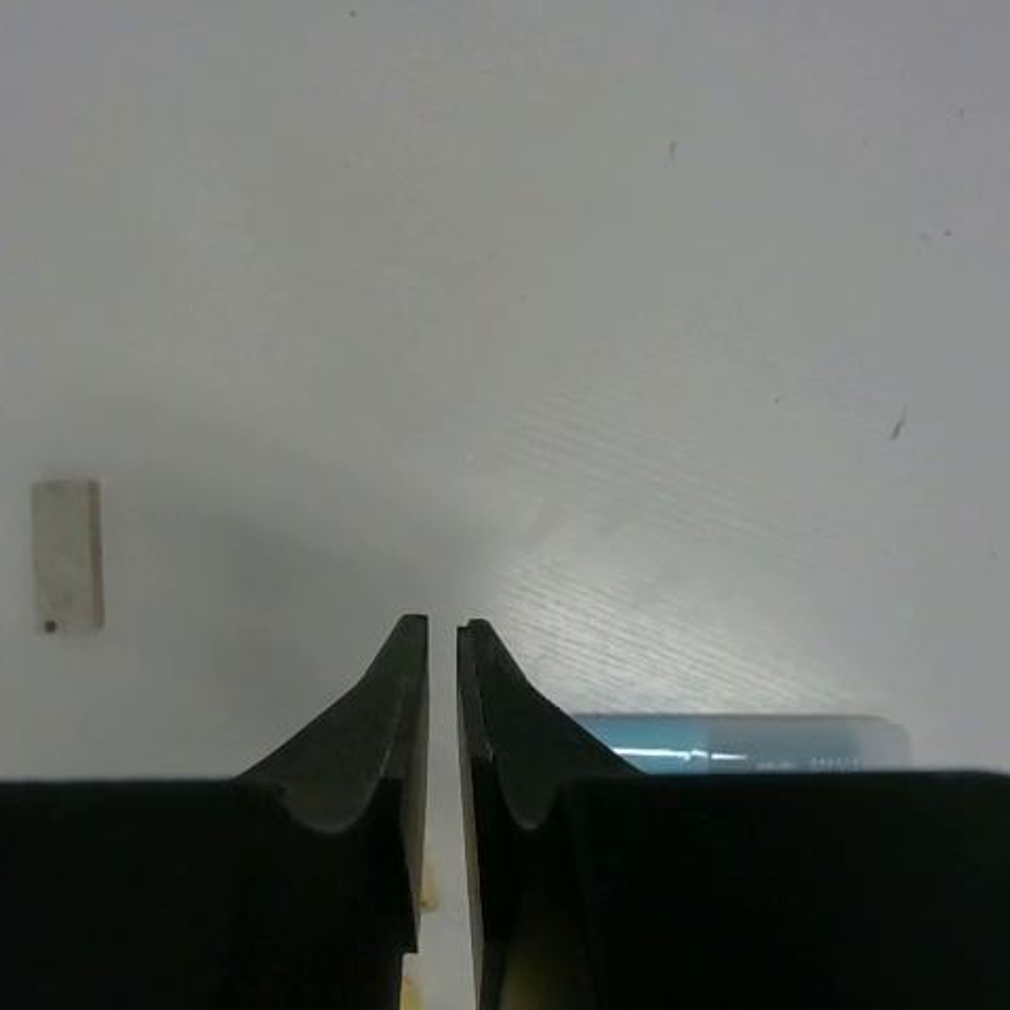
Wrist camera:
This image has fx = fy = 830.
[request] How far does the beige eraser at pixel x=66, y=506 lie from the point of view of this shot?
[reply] Approx. 29.5 cm.
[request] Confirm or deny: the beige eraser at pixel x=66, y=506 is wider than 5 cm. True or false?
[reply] False.
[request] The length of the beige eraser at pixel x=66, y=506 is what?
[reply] Approx. 5.4 cm.
